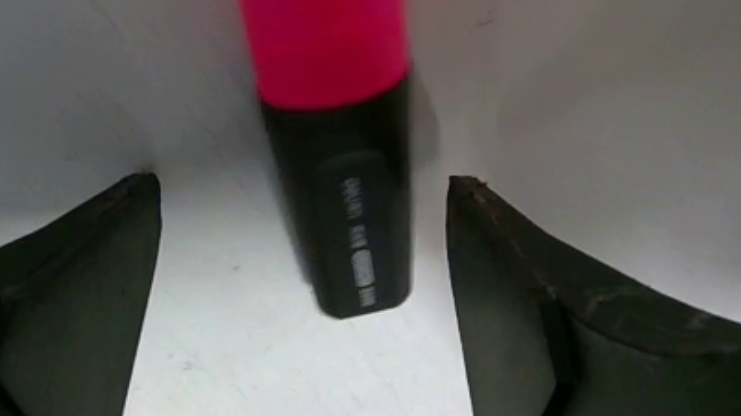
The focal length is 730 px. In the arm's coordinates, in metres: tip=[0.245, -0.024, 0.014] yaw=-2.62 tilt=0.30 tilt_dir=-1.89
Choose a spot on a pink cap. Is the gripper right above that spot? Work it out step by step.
Pink cap: at (327, 98)
Where the gripper would land: (300, 190)
Error right in the image: about 0.004 m
Error up in the image: about 0.032 m
Image right, in the arm's axes = (cos(yaw), sin(yaw)) = (cos(-2.62), sin(-2.62)) = (-0.867, -0.498)
Image up, in the arm's axes = (-sin(yaw), cos(yaw)) = (0.498, -0.867)
Move = error right * image right + error up * image up = 0.004 * (-0.867, -0.498) + 0.032 * (0.498, -0.867) = (0.012, -0.030) m
Target = tip + move = (0.245, -0.024) + (0.012, -0.030) = (0.257, -0.054) m
Length of the move = sqrt(0.012^2 + (-0.030)^2) = 0.032 m
Lined up (within 0.02 m)? 0.032 >= 0.02, so no
